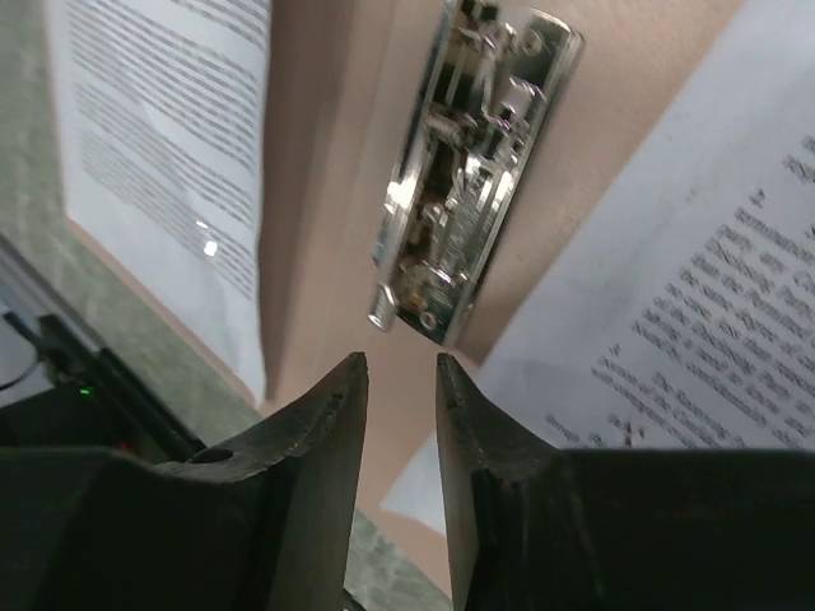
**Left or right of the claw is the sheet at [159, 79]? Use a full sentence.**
Compared with the jaws, the sheet at [159, 79] is off to the left.

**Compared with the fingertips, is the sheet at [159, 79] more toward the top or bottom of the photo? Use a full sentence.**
The sheet at [159, 79] is closer to the top edge than the fingertips.

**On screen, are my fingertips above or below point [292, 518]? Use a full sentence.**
The fingertips appear above point [292, 518] in the shot.

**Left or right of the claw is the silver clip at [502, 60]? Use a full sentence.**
Compared with the jaws, the silver clip is off to the right.

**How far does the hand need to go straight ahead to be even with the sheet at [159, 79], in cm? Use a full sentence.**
The approach depth from the fingertips to the sheet at [159, 79] is about 13.5cm.

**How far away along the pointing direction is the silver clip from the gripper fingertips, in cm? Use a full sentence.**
Counting only the direction the gripper points, the silver clip is ahead of the jaw tips by 4.8cm.

